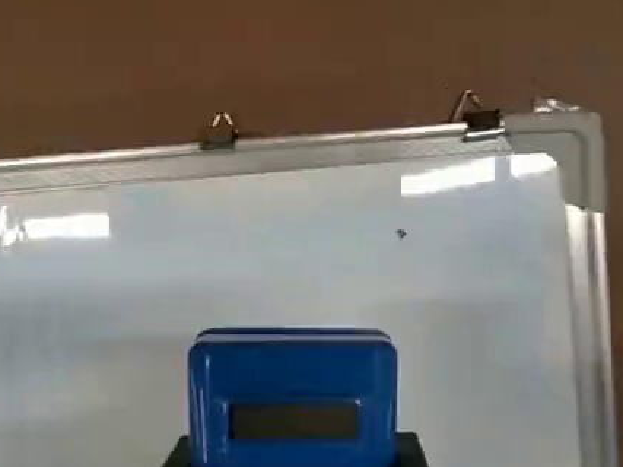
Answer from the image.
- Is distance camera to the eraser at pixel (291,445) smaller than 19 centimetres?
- Yes.
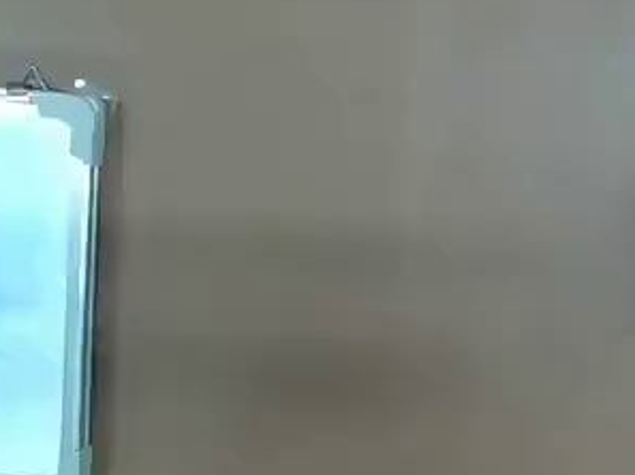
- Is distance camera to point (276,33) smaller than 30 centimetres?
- No.
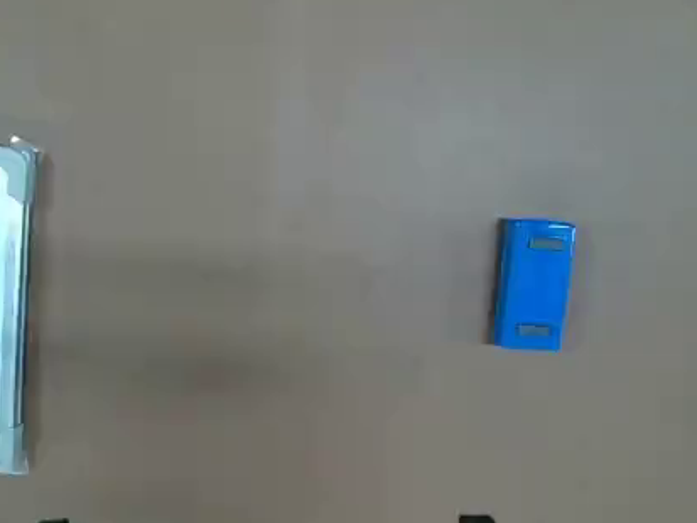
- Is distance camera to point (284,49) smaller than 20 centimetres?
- No.
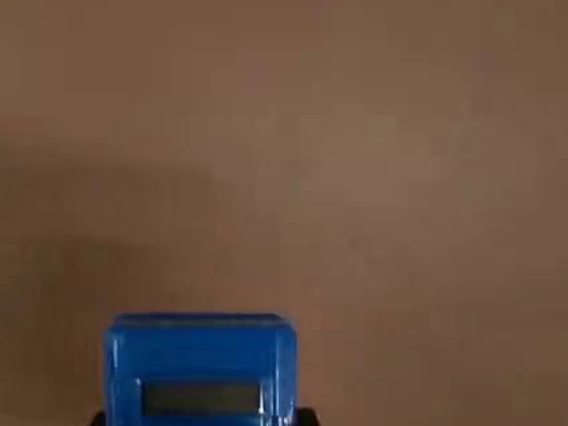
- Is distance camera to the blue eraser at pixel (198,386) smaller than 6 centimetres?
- No.
